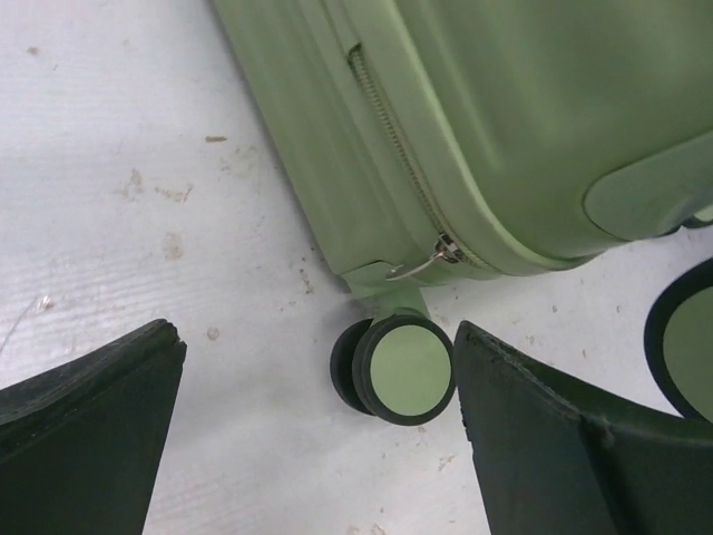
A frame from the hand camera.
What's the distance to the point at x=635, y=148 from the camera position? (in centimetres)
about 12 centimetres

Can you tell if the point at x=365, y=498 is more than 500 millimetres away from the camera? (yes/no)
no

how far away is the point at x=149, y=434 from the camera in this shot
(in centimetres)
about 12 centimetres

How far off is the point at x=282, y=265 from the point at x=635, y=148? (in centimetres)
about 19 centimetres

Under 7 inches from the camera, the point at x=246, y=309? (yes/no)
no

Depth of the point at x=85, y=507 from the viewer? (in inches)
about 4 inches

